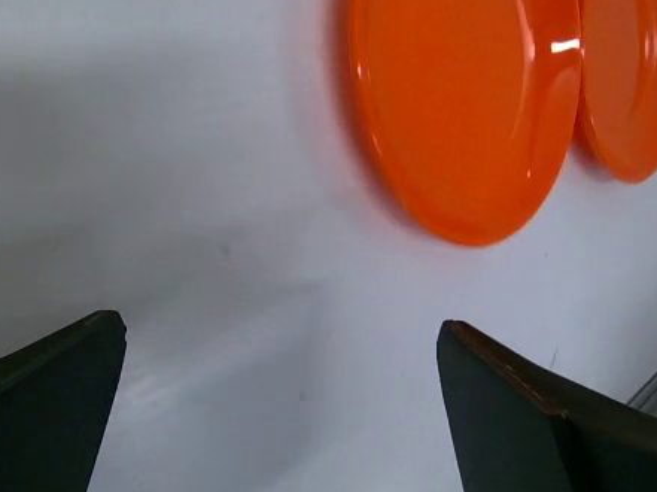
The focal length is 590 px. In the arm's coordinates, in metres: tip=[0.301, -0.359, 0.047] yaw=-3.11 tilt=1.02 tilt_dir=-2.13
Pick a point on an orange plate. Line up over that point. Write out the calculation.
Orange plate: at (467, 26)
Where the gripper would land: (202, 310)
Gap right in the image ~ 0.121 m
Gap up in the image ~ 0.105 m
Image right, in the arm's axes = (cos(yaw), sin(yaw)) = (cos(-3.11), sin(-3.11)) = (-1.000, -0.032)
Image up, in the arm's axes = (-sin(yaw), cos(yaw)) = (0.032, -1.000)
Move = gap right * image right + gap up * image up = 0.121 * (-1.000, -0.032) + 0.105 * (0.032, -1.000) = (-0.118, -0.109) m
Goal = tip + move = (0.301, -0.359) + (-0.118, -0.109) = (0.183, -0.468) m
Length of the move = sqrt((-0.118)**2 + (-0.109)**2) = 0.161 m
Lined up already (within 0.02 m)? 0.161 >= 0.02, so no
